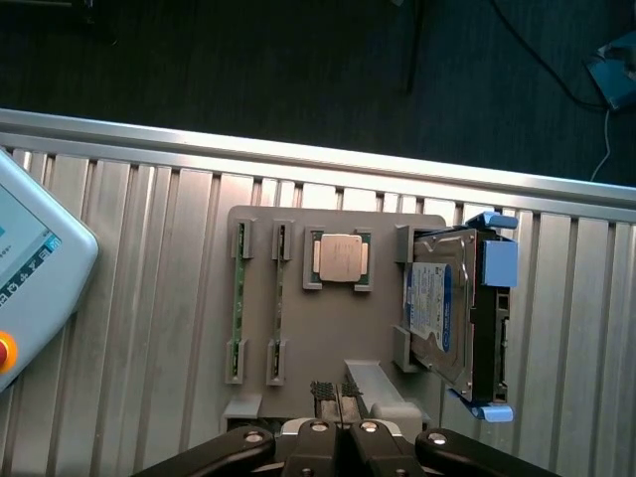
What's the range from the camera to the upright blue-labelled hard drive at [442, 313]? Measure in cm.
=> 27 centimetres
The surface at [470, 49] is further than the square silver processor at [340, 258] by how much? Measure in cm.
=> 92 centimetres
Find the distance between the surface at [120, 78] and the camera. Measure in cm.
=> 119 centimetres
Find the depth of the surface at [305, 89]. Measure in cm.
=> 122 centimetres
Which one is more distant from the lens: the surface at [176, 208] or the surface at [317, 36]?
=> The surface at [317, 36]
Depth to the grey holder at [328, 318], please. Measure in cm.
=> 37 centimetres
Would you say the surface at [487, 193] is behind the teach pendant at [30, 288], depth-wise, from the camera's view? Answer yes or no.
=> Yes
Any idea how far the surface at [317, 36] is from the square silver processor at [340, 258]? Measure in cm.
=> 111 centimetres
